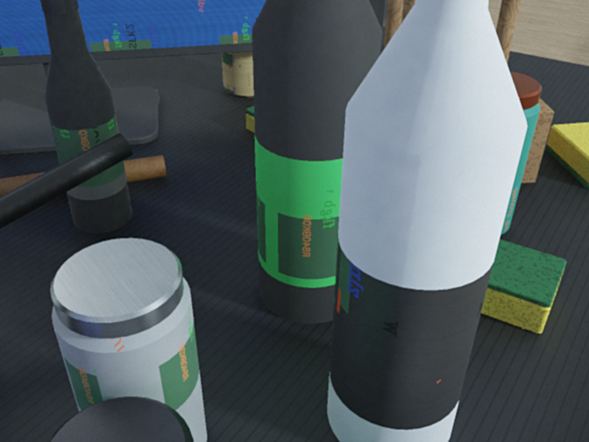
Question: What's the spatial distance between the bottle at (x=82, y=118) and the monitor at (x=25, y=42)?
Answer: 28.1 centimeters

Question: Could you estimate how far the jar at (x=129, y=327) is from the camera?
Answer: 30.7 centimeters

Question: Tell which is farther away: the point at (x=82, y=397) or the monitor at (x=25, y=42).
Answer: the monitor at (x=25, y=42)

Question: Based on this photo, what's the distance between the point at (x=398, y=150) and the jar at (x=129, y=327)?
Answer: 15.8 centimeters

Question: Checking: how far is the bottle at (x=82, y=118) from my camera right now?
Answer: 54.6 centimeters

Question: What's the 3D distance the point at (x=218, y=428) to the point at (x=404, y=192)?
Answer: 23.6 centimeters

